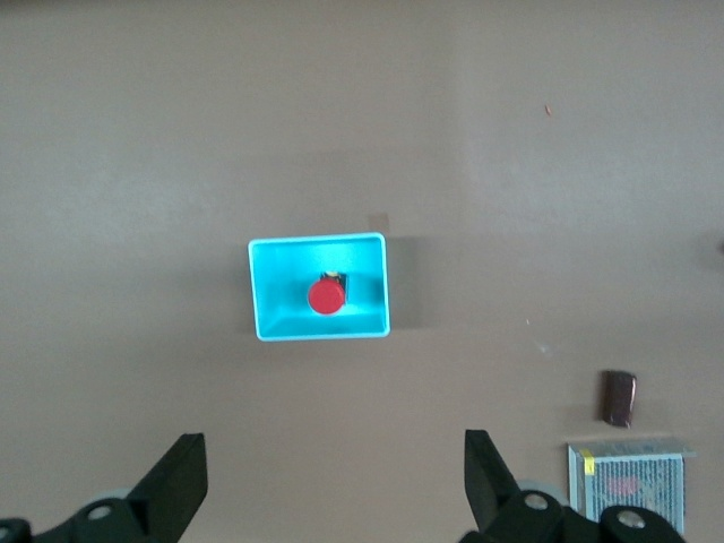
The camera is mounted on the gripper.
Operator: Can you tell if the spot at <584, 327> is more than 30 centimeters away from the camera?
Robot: Yes
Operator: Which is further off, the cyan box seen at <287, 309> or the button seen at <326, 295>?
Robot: The cyan box
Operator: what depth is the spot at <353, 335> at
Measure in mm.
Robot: ~470 millimeters
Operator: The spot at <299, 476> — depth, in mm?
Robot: ~568 millimeters
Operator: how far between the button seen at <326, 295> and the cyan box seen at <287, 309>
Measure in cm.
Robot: ~10.4 centimeters
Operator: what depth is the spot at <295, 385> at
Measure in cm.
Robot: ~55.3 centimeters
